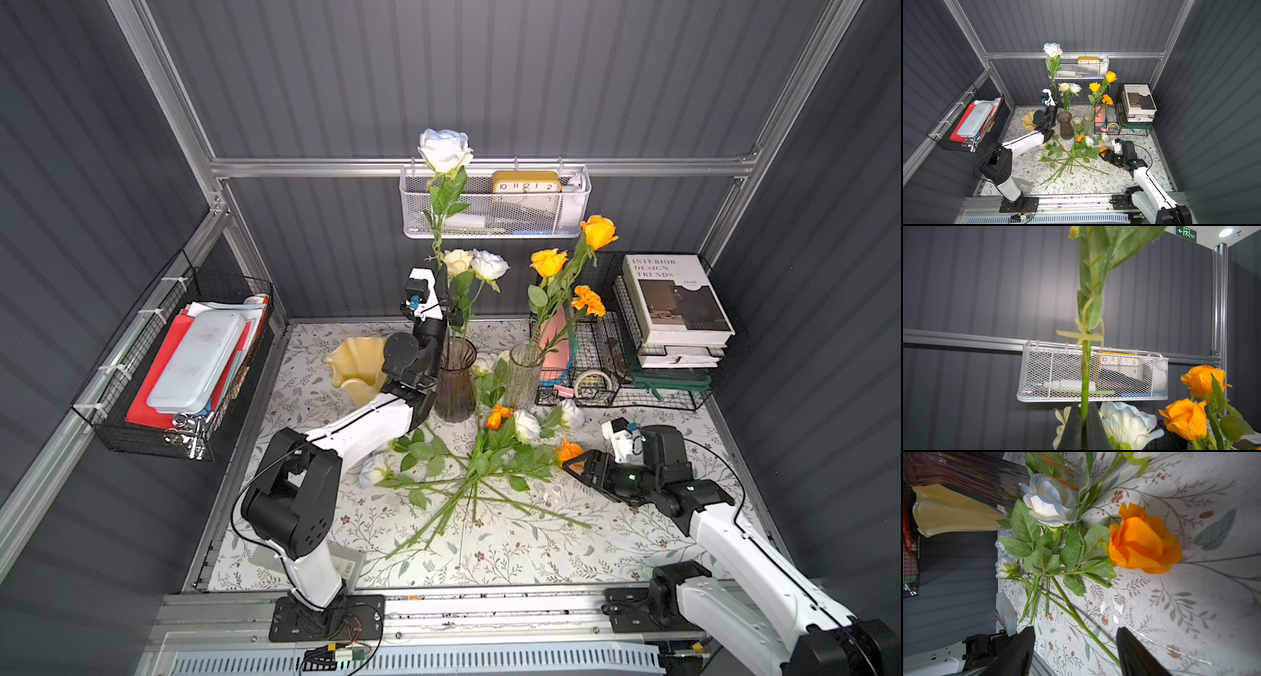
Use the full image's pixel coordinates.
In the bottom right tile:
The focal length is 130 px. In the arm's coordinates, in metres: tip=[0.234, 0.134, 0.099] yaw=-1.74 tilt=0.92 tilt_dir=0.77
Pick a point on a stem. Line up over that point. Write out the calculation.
Stem: at (1089, 632)
Spot straight below the gripper: (1131, 606)
Offset right in the picture ≈ -0.063 m
Offset up in the picture ≈ -0.051 m
Picture right, in the arm's axes = (cos(yaw), sin(yaw)) = (cos(-1.74), sin(-1.74)) = (-0.168, -0.986)
Picture up, in the arm's axes = (-sin(yaw), cos(yaw)) = (0.986, -0.168)
Move = offset right × picture right + offset up × picture up = -0.063 × (-0.168, -0.986) + (-0.051) × (0.986, -0.168) = (-0.040, 0.071) m
Goal = tip + move = (0.234, 0.134) + (-0.040, 0.071) = (0.194, 0.205) m
Length of the move = √((-0.040)² + 0.071²) = 0.081 m
Already lined up (within 0.02 m)? 0.081 ≥ 0.02, so no
